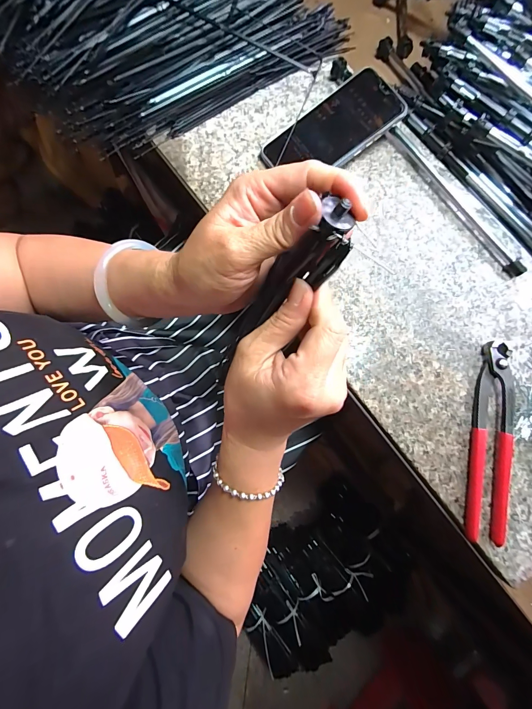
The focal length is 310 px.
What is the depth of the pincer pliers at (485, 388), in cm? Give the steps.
Edge pixels: (492, 341), (477, 541)
True span parallel to the image plane ≈ 20.1 cm
Span in the image = √((492 − 477)² + (541 − 341)²) = 201 px
Distance = focal length × true span / span in the image = 310 × 20.1 / 201 = 31.0 cm
